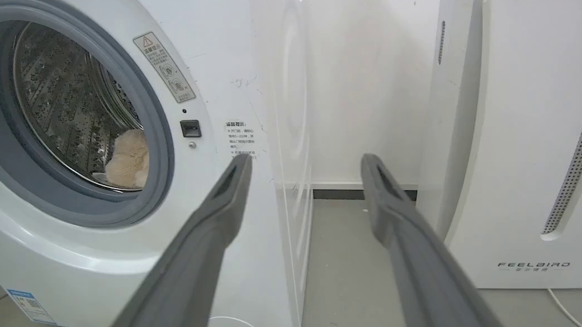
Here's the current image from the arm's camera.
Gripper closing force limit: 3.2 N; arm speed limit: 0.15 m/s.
Depth ordering question: the spot at <481, 186> in front of the spot at <75, 121> relative to the camera?
Yes.
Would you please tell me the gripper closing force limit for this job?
It is 3.2 N.
Please compute the straight-line distance between the spot at <268, 40> and the spot at <122, 258>. Measure in cm.
43.3
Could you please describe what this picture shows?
A gripper's two dark fingers reach toward a gap between a white front-loading washing machine with its drum open and a white appliance on the right, with a pale wall and grey floor behind.
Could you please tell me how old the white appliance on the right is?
I'm sorry, but its age can't be told from this photo.
how far away is the spot at <268, 40> from the camera in this shot
Measure in cm.
28.8
In this photo, does the point at <128, 165> lie less than 25cm from the point the shot was taken from?
No.
